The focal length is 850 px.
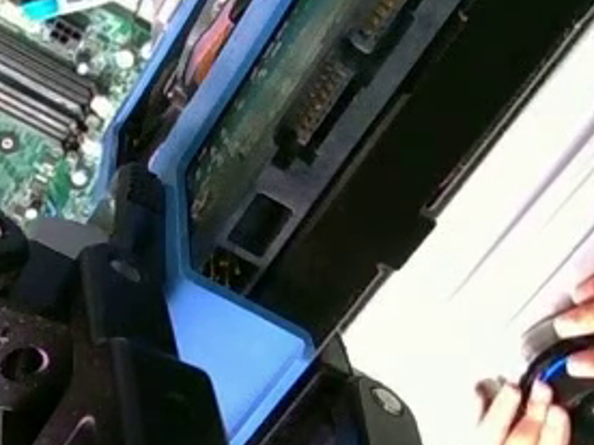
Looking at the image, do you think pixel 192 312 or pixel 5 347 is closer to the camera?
pixel 5 347

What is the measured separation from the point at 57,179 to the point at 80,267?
316mm

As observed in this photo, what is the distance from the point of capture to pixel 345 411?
0.13 m

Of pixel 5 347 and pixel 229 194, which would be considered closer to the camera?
pixel 5 347

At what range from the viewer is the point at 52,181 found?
417 mm

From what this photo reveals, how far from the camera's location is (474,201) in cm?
47.6

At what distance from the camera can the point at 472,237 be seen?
48.5 centimetres

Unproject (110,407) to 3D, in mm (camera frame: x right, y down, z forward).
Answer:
(-19, 19, 86)

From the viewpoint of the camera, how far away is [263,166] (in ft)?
0.45

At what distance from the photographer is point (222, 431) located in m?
0.09

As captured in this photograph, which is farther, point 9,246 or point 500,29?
point 500,29

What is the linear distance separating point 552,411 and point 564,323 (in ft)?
0.16

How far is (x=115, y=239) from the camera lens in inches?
5.26

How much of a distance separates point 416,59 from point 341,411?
0.174 feet

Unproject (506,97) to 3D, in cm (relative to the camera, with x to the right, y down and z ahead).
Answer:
(2.9, -1.7, 13.0)

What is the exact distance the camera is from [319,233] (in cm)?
13.9

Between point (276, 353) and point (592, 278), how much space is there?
0.40 m
